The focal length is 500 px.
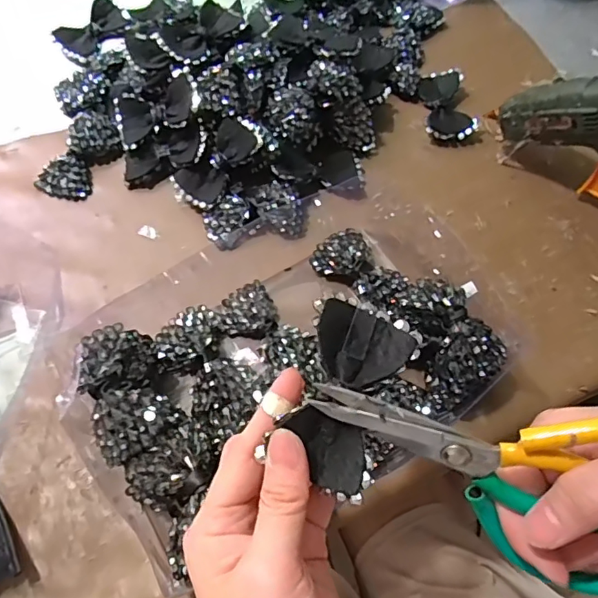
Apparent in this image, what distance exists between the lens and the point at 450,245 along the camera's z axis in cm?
47.2

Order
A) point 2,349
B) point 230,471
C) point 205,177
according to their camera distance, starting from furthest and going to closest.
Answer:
point 205,177 > point 2,349 > point 230,471

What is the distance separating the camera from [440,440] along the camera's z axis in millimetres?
224

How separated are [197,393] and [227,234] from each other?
0.492 ft

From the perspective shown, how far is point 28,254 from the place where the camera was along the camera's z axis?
444mm

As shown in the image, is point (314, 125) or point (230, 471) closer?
point (230, 471)

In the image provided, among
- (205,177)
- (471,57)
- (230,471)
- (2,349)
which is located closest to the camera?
(230,471)

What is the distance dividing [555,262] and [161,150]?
0.383 meters

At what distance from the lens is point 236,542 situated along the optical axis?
212 mm

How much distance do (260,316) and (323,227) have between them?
0.115 m

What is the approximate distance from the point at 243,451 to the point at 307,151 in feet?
1.136

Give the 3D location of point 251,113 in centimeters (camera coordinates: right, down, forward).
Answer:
(-4.5, -17.4, 47.7)

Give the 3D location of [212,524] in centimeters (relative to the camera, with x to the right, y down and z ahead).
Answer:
(-3.8, 10.0, 21.9)

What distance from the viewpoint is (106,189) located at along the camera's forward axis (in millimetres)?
487

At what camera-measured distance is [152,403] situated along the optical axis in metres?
0.331

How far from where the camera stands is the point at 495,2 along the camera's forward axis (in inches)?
25.22

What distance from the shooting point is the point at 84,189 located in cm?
47.9

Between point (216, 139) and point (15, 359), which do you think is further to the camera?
point (216, 139)

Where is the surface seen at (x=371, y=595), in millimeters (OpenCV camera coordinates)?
(75, 309, 517)

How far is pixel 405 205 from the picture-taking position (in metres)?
0.502

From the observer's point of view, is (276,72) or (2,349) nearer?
(2,349)

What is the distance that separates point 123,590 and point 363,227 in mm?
349

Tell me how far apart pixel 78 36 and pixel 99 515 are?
51.0cm
